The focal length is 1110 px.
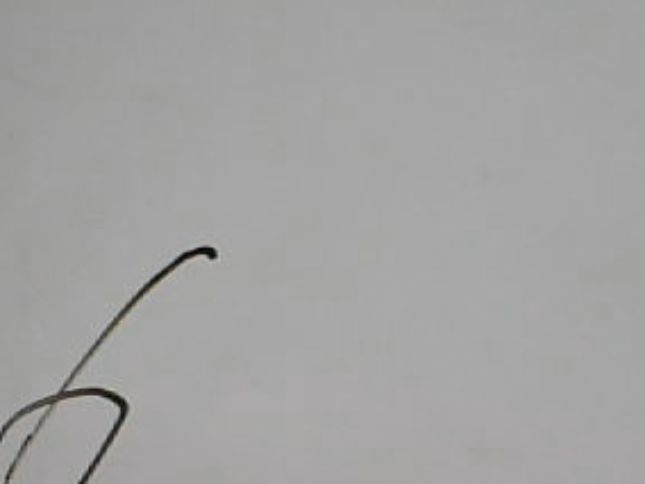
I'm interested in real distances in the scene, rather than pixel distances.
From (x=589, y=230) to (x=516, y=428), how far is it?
0.057 metres

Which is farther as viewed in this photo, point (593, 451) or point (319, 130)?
point (319, 130)

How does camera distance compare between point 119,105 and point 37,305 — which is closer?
point 37,305

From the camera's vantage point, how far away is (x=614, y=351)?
0.899 ft

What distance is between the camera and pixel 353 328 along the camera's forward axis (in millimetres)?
311

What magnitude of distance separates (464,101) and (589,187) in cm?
5.2

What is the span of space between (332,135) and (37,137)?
133 mm

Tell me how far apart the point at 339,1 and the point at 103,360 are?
0.475 feet

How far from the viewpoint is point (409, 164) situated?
331 mm

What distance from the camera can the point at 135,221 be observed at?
37.3 cm

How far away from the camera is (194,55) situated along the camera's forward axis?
407 millimetres

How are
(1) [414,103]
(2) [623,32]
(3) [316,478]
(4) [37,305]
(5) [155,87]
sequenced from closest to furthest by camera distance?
(3) [316,478]
(2) [623,32]
(1) [414,103]
(4) [37,305]
(5) [155,87]

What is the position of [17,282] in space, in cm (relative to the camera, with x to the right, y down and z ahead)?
(-10.6, 1.4, 38.4)

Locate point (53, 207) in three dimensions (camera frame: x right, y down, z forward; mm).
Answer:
(-96, -12, 398)

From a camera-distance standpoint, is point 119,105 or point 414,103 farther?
point 119,105

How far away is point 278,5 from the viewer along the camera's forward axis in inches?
15.69

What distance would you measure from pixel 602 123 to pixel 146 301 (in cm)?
14.8

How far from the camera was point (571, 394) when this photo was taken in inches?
10.77

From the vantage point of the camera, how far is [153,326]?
34.5cm

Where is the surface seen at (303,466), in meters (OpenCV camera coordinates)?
(-0.005, 0.061, 0.297)

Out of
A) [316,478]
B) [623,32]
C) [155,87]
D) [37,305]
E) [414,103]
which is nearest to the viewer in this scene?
[316,478]

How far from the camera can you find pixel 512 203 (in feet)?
1.010
